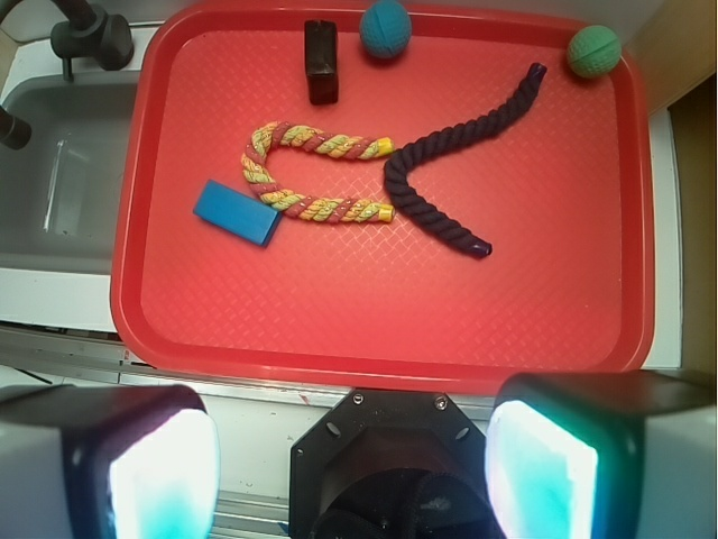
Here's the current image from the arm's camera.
Any black box in view? Yes
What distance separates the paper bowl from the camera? I don't see any paper bowl in this image.
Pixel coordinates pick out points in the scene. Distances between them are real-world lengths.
What's the as-the-crow-flies distance from point (506, 85) to point (38, 337)? 18.0 inches
